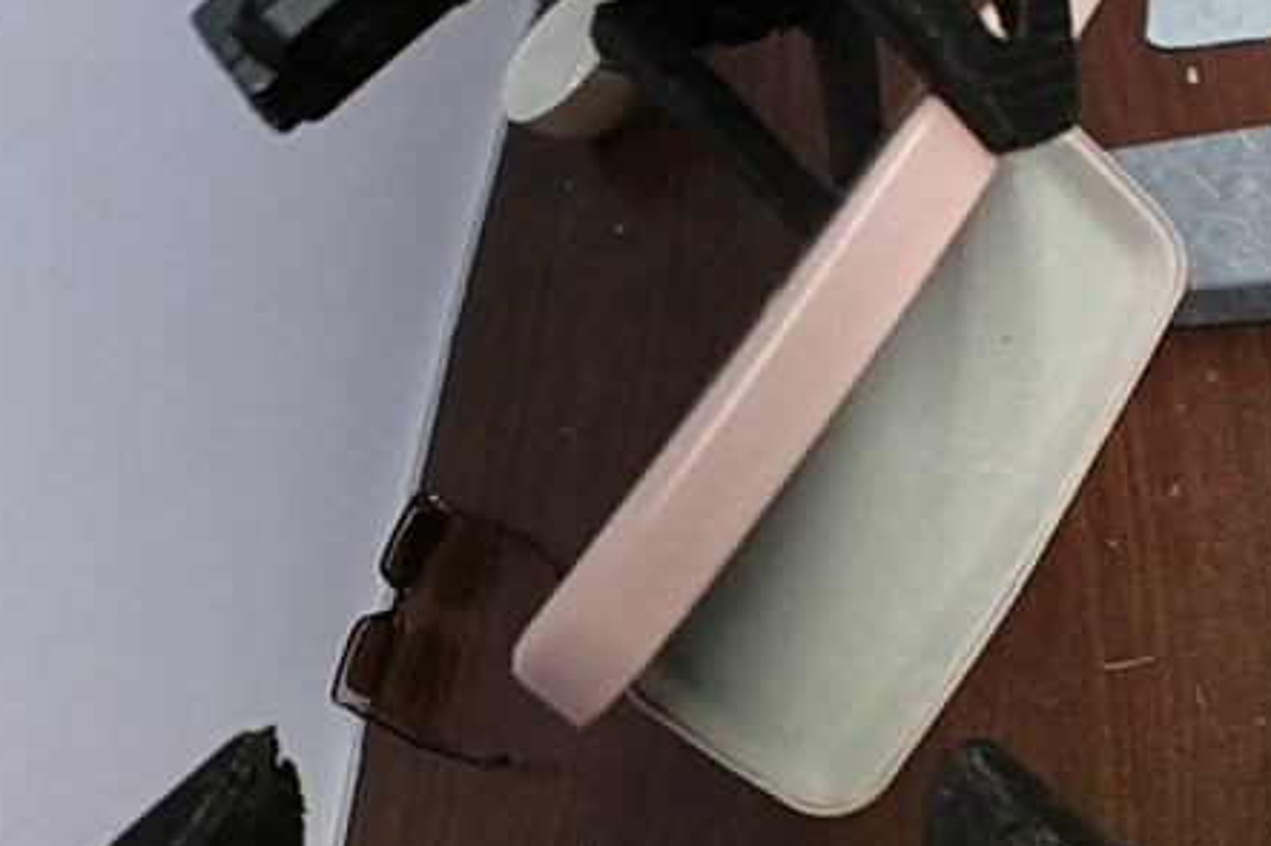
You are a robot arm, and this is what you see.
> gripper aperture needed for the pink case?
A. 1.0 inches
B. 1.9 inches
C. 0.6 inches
C
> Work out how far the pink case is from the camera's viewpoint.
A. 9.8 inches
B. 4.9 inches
B
